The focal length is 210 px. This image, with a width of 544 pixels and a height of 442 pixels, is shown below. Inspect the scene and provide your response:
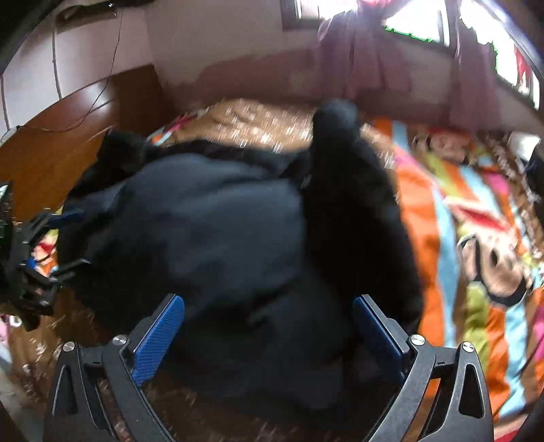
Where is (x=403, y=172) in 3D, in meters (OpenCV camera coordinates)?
(0.254, -0.120, 0.321)

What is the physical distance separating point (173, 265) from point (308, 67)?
3.618 feet

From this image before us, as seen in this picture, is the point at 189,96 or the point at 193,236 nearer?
the point at 193,236

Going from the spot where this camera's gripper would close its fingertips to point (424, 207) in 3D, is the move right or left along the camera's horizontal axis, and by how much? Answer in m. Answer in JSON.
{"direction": "right", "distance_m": 0.253}

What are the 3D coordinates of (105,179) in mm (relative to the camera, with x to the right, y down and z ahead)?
(-260, -91, 249)

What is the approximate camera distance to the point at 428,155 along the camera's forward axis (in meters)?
0.546

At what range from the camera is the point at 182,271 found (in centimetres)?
14.8

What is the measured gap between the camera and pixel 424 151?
0.569m

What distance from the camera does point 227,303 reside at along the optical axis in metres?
0.146

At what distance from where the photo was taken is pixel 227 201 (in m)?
0.174

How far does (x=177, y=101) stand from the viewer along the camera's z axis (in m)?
1.111

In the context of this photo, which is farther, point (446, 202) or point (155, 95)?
point (155, 95)

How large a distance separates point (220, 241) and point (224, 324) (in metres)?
0.065

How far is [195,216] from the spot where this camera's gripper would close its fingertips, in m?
0.088

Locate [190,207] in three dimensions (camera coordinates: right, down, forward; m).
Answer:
(-0.066, -0.025, 0.167)

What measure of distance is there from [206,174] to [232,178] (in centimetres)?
2.6

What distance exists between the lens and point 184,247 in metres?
0.154

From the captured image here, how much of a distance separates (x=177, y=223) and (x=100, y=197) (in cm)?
14.7

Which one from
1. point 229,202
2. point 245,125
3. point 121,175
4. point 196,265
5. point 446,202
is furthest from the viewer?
point 245,125

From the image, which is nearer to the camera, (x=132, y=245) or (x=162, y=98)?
(x=132, y=245)

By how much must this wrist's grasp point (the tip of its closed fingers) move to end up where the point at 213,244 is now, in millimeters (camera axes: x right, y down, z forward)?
(-44, -30, 28)

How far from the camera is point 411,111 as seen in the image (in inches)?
27.69

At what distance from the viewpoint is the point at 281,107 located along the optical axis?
2.736 feet

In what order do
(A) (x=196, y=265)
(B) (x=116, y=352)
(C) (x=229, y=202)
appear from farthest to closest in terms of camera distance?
(C) (x=229, y=202) → (A) (x=196, y=265) → (B) (x=116, y=352)

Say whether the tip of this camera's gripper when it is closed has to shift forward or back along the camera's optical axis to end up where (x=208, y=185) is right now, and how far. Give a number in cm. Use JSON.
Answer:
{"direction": "forward", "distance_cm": 5.3}

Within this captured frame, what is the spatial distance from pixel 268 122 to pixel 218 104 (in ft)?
1.054

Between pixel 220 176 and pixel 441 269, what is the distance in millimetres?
302
